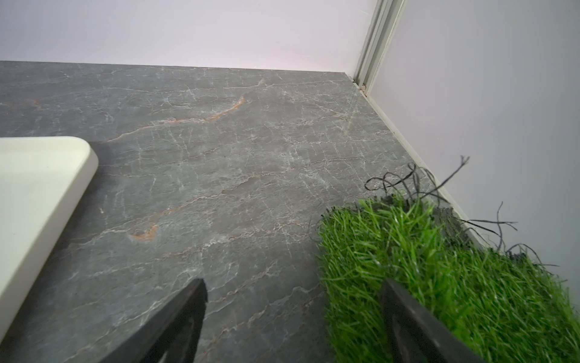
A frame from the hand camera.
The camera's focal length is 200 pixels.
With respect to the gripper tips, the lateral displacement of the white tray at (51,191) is 21 cm to the left.
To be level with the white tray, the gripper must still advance 9 cm.
